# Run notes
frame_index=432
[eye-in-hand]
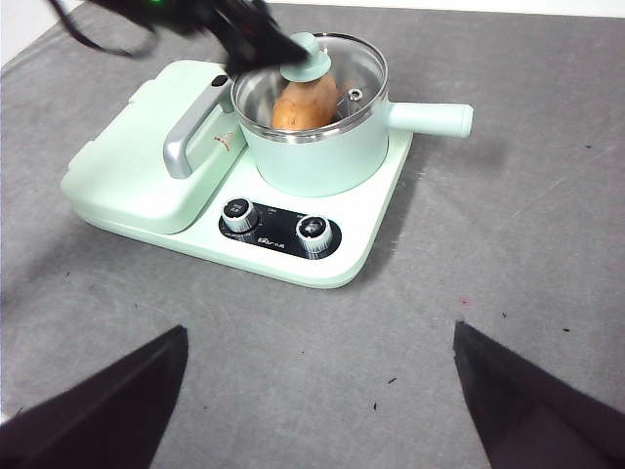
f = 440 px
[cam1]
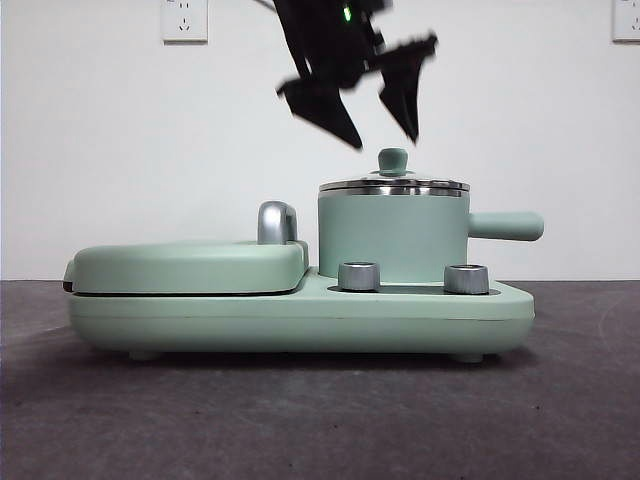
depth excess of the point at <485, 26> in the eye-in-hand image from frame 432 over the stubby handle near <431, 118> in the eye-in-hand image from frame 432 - 27.4 cm
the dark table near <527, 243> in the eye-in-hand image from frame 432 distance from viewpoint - 45.7 cm
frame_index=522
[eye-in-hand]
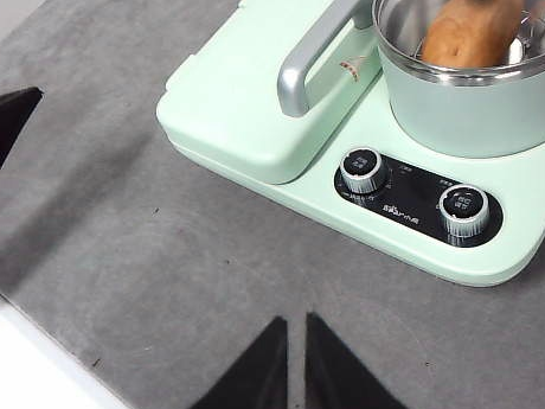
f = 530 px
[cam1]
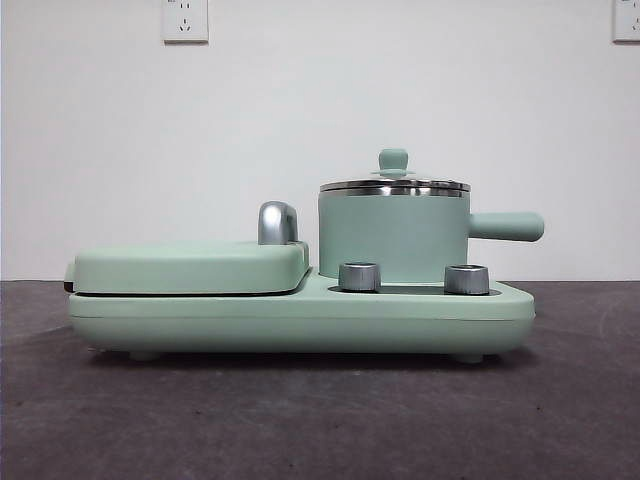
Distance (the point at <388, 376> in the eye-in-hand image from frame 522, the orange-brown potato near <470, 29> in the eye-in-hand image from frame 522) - 25.5 cm
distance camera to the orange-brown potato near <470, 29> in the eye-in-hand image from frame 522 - 36.6 cm
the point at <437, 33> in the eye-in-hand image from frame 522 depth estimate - 37.8 cm
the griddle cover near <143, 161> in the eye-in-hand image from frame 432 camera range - 48.6 cm
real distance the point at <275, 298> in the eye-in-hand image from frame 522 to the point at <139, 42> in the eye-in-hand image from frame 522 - 44.9 cm
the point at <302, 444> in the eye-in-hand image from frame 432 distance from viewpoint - 37.6 cm
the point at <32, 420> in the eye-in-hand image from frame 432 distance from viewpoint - 7.6 cm
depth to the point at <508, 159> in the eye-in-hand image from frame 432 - 52.9 cm
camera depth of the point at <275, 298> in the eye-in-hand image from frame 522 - 45.6 cm
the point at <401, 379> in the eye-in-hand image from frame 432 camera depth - 39.5 cm
